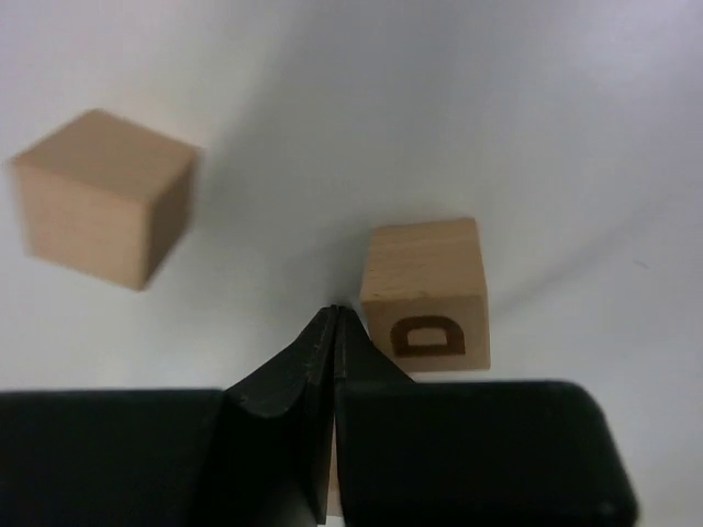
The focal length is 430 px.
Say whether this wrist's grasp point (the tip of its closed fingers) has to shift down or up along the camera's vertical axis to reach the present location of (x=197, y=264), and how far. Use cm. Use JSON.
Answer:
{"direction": "up", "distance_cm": 1.9}

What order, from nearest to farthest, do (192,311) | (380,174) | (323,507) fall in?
(323,507) < (380,174) < (192,311)

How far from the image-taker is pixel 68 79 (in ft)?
0.353

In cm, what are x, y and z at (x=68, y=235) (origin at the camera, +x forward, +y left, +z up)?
(10.2, 6.8, 0.7)

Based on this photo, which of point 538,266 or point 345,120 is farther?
point 538,266

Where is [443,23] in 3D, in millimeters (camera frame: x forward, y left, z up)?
(89, -18, 50)

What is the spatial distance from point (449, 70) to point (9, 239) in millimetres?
154

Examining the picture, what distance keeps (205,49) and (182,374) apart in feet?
0.457

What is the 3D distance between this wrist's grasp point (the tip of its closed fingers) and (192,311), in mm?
55

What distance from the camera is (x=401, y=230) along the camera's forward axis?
4.74 inches

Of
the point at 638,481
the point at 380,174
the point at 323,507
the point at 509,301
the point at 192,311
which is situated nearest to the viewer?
the point at 323,507

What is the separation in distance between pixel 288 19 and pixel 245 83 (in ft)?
0.061

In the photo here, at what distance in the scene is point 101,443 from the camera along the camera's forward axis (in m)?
0.031

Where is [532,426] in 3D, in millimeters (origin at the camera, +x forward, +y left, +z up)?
(32, -13, -12)

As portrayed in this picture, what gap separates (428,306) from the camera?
103 millimetres

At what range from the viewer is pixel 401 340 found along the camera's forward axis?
0.372 ft

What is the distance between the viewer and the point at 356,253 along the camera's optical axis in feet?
0.432

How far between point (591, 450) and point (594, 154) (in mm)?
91

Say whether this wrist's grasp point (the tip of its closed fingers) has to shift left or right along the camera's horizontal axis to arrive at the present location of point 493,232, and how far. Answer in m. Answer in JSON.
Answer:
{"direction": "right", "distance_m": 0.045}

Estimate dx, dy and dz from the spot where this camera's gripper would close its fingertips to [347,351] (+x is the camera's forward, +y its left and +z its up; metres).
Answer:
(-0.049, -0.005, -0.002)

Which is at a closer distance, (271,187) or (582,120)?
(582,120)

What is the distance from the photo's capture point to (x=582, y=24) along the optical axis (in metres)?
0.086

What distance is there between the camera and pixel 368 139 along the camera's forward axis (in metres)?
0.108

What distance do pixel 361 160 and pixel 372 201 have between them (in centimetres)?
1.2

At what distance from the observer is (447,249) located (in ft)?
0.362

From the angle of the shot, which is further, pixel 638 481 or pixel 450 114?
pixel 638 481
